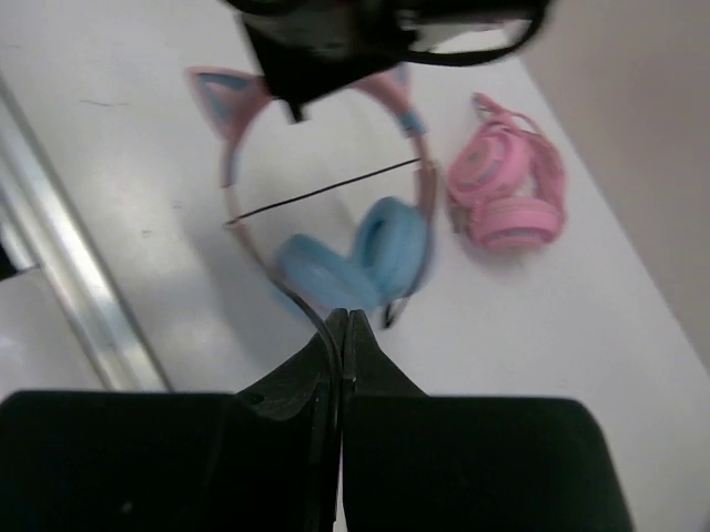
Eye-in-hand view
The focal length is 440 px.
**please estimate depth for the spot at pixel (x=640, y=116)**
approximately 62.9 cm

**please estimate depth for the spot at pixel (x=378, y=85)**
approximately 34.1 cm

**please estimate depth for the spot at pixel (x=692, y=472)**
approximately 63.8 cm

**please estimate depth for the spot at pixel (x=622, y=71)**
approximately 62.1 cm

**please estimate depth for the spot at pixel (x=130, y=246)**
approximately 40.6 cm

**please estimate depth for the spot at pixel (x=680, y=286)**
approximately 69.3 cm

